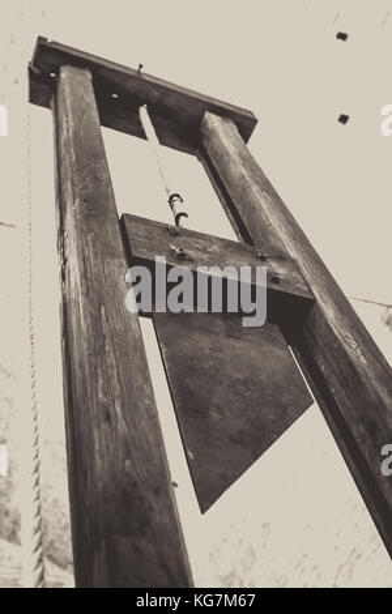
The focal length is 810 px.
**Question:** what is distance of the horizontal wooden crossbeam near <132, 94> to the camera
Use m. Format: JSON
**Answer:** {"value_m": 2.91}

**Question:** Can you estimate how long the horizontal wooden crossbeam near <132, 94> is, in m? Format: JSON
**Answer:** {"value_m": 0.83}

